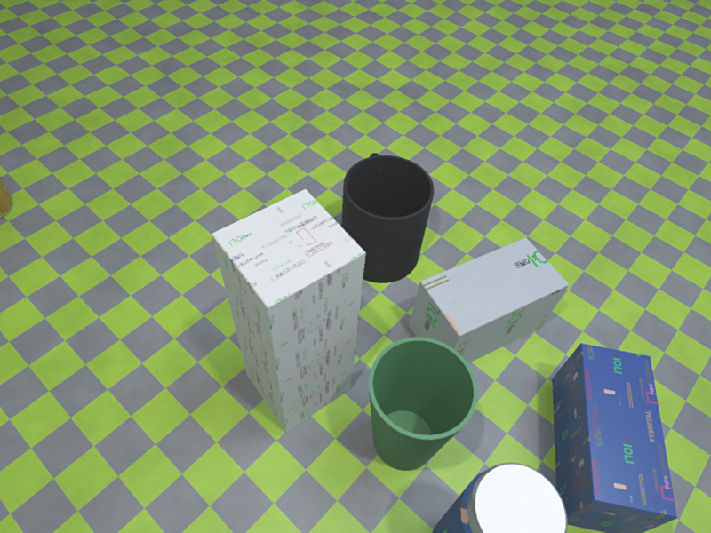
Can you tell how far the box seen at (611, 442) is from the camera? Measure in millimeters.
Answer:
409 mm
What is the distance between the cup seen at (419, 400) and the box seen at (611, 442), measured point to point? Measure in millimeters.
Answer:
154 mm
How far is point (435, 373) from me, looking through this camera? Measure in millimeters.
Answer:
433 mm
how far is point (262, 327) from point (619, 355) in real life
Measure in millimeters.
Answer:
309 mm
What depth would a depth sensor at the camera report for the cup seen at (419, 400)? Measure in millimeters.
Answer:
470 mm
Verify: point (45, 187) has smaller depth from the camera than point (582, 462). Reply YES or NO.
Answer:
NO
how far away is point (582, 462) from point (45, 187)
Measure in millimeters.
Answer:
642 mm
